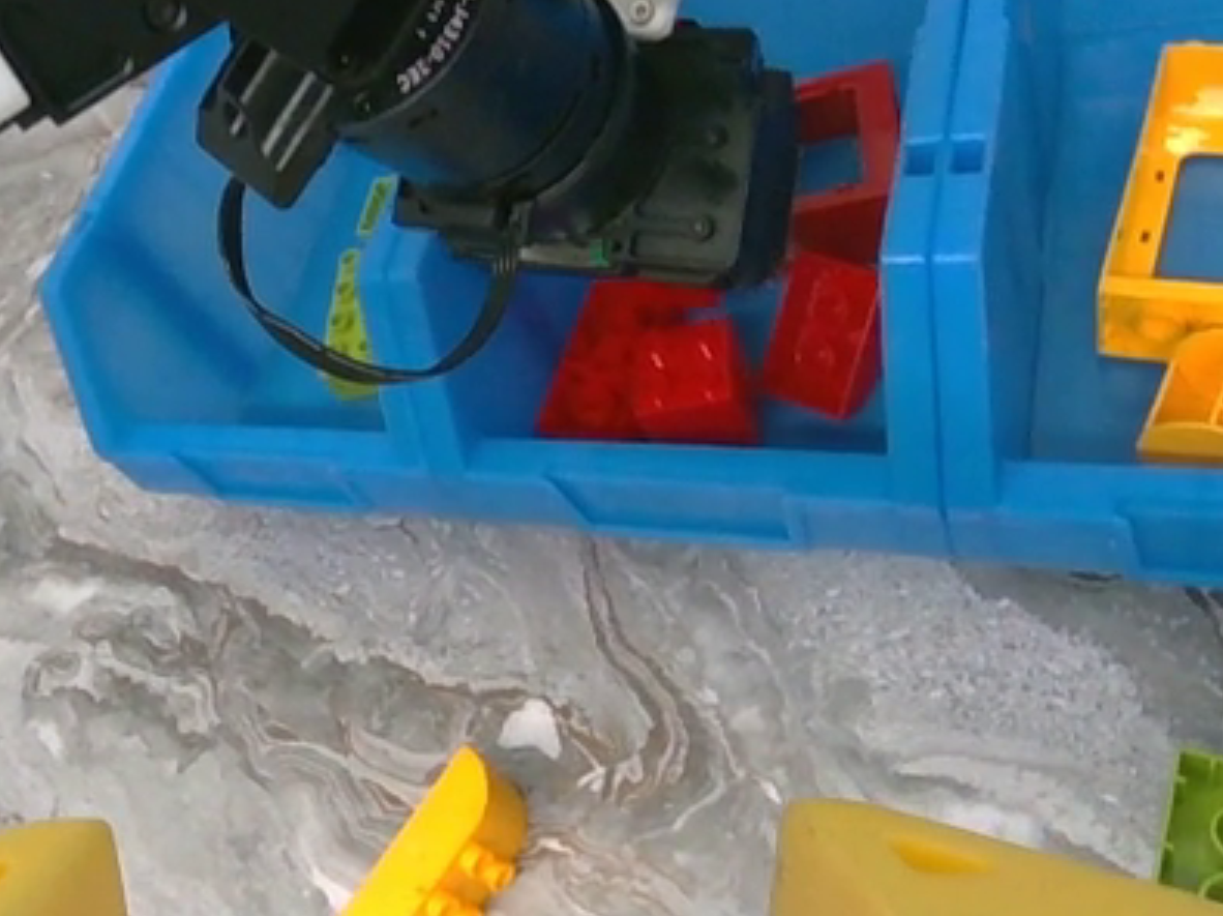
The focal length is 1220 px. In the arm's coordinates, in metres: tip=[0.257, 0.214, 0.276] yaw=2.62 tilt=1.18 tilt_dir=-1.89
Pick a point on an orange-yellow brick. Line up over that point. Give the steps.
Orange-yellow brick: at (426, 861)
Going straight down, the gripper lands: below the picture
Error right in the picture ≈ -0.113 m
Error up in the picture ≈ 0.087 m
Picture right, in the arm's axes = (cos(yaw), sin(yaw)) = (cos(2.62), sin(2.62)) = (-0.867, 0.498)
Picture up, in the arm's axes = (-sin(yaw), cos(yaw)) = (-0.498, -0.867)
Move = error right · picture right + error up · picture up = -0.113 · (-0.867, 0.498) + 0.087 · (-0.498, -0.867) = (0.055, -0.132) m
Goal = tip + move = (0.257, 0.214) + (0.055, -0.132) = (0.312, 0.082) m
Distance to move = √(0.055² + (-0.132)²) = 0.143 m
Already lined up (within 0.02 m)? 0.143 ≥ 0.02, so no
